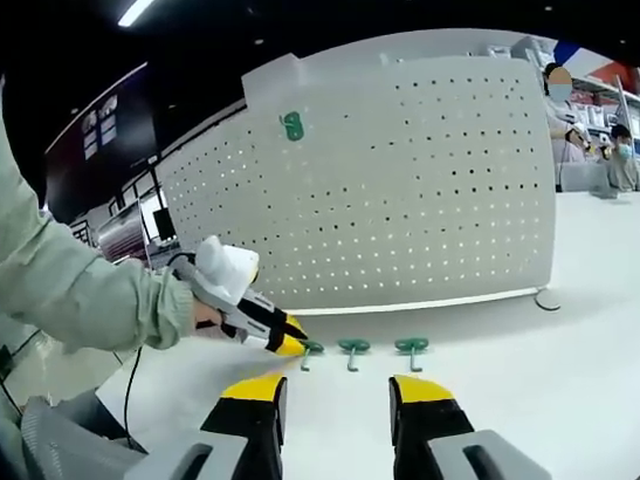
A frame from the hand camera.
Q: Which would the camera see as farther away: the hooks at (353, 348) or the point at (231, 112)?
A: point at (231, 112)
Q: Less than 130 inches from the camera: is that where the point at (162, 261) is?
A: Yep
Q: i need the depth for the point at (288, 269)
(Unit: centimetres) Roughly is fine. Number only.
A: 42
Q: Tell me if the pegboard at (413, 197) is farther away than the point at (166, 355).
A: Nope
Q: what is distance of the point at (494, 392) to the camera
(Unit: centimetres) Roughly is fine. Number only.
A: 17
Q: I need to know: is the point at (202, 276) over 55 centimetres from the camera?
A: Nope
